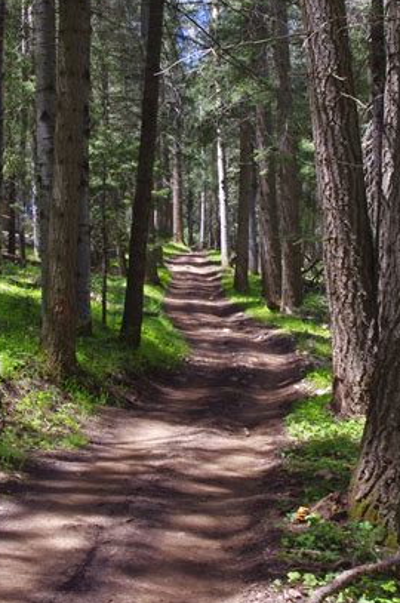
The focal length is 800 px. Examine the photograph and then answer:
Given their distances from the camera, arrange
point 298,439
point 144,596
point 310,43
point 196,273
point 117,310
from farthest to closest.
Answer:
point 196,273 → point 117,310 → point 298,439 → point 310,43 → point 144,596

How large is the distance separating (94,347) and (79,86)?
4.12 m

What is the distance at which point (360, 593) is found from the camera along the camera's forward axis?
5.26 meters

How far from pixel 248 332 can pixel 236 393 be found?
23.2 feet

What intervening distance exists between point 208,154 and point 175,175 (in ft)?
7.54

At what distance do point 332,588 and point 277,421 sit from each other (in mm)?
5243

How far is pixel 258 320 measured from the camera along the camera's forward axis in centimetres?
2078

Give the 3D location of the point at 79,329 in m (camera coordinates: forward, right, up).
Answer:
(13.09, -1.96, -0.45)

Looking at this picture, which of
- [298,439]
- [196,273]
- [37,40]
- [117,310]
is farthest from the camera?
[196,273]

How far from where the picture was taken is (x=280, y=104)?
1841 centimetres

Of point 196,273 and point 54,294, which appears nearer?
point 54,294

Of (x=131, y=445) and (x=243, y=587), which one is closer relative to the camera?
(x=243, y=587)

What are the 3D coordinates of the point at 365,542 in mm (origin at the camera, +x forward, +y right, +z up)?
(5767, 1175, -1710)

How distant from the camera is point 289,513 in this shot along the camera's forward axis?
673cm

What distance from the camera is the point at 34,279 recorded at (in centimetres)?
1874

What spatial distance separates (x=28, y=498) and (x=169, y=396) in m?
5.41

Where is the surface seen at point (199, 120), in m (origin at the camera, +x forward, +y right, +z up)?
(22.76, -0.02, 5.22)

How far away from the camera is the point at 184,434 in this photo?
979 centimetres

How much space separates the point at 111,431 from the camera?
967 centimetres

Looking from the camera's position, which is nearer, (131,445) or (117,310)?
(131,445)

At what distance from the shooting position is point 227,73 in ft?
60.0

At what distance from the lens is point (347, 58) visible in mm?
7708

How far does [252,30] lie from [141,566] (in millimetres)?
10550
